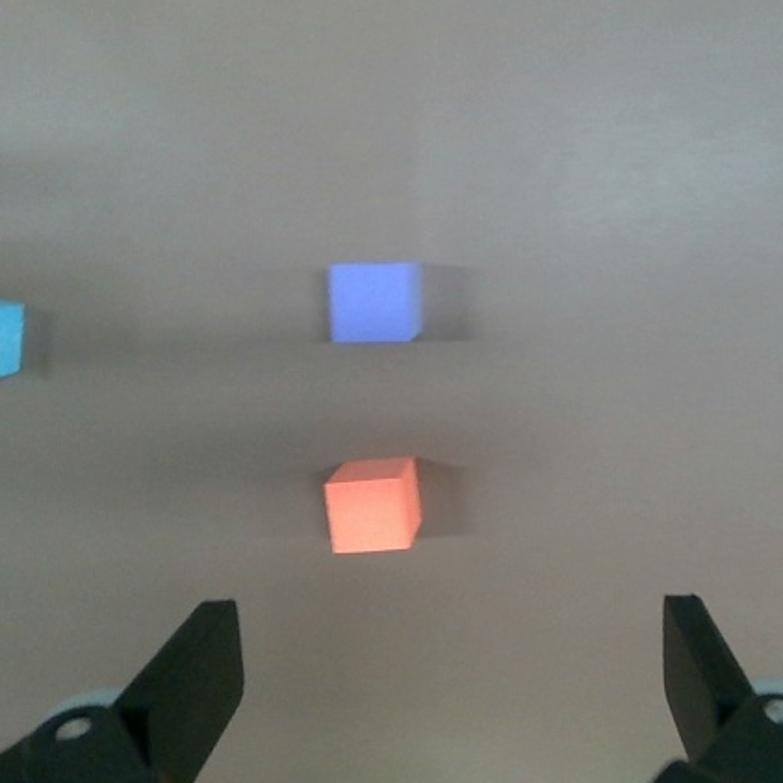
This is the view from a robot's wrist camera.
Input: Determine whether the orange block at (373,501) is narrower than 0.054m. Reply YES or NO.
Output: NO
